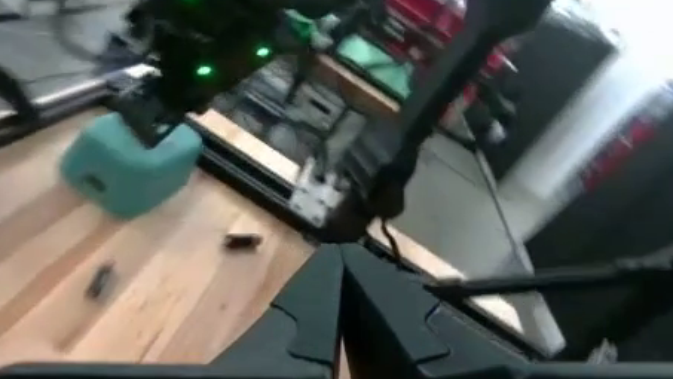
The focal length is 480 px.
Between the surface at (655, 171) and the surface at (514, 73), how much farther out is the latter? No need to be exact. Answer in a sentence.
It's 1.9 m farther away.

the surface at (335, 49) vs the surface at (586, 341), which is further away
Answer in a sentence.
That would be the surface at (335, 49).

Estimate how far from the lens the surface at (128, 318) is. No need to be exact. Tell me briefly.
0.4 m.

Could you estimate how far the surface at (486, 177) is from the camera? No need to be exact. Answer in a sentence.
It's roughly 5.2 m from the lens.

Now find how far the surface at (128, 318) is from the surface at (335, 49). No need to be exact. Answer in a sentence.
That's roughly 1.5 m.

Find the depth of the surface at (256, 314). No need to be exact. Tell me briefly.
Estimated at 0.5 m.

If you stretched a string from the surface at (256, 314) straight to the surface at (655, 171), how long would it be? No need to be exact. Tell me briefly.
Looks like 3.3 m.

